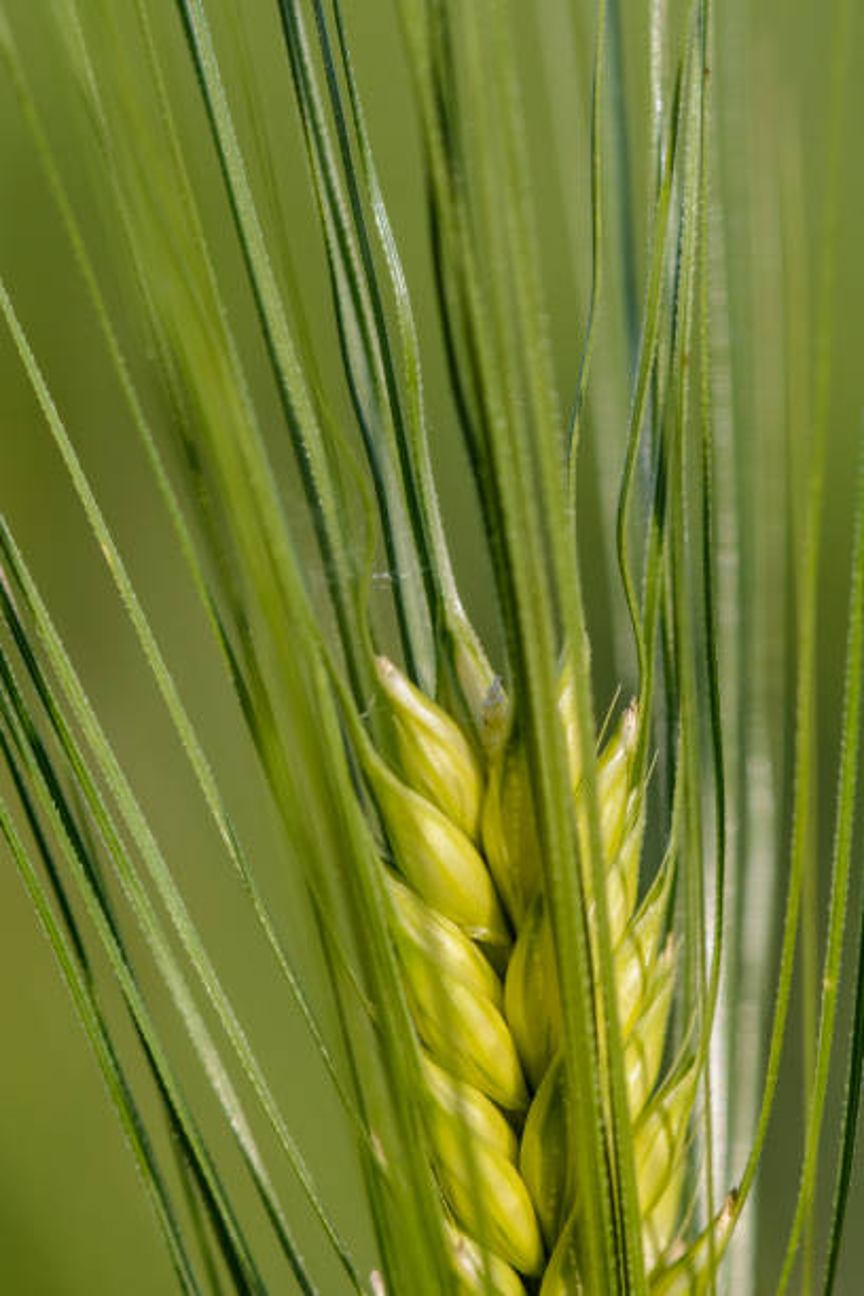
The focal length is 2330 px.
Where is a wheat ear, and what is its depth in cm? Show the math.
Position in the image: (515, 1002)
Endpoints: (382, 659), (579, 1288)
Size in the image = sqrt((579 - 382)**2 + (1288 - 659)**2) = 659 px
True size ~ 2.9 cm
Distance = focal length * true size / size in the image = 2330 * 2.9 / 659 = 10.3 cm
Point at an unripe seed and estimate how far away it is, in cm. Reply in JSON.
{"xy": [439, 860], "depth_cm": 10.2}
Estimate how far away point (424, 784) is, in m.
0.102
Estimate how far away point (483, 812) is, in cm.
10.2
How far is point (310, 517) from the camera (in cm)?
9.7
